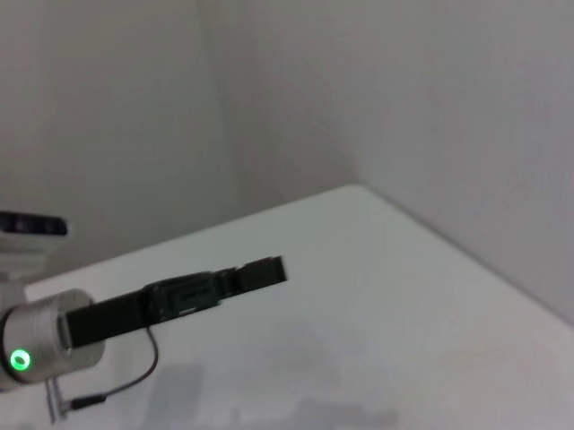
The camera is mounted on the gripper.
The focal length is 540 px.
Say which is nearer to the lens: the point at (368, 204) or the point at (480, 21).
The point at (480, 21).
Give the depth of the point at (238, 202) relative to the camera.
122.5 cm.
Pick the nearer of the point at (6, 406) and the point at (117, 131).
The point at (6, 406).
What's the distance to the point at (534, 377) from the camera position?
47.3 cm.
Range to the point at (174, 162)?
111.1 cm.
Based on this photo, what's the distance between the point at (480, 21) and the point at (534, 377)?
32.3 cm.
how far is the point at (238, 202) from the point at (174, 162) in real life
18.2 cm.
